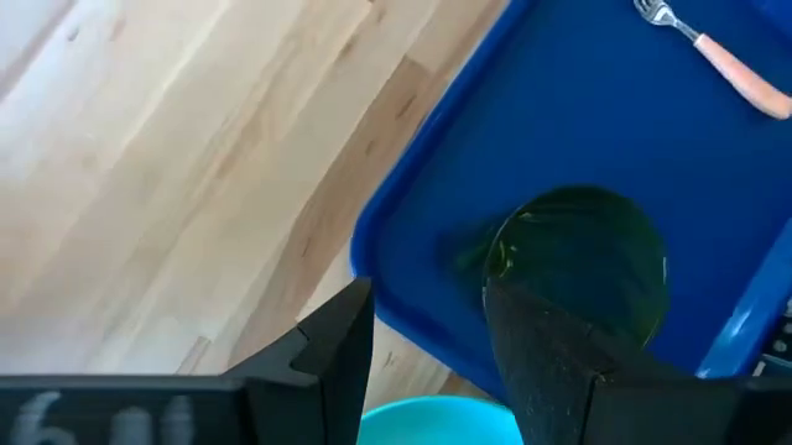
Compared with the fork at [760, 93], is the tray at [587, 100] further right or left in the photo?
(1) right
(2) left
(2)
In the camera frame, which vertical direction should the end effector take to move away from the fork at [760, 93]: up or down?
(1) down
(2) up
(1)
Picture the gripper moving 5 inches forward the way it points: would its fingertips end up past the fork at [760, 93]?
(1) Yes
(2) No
(2)
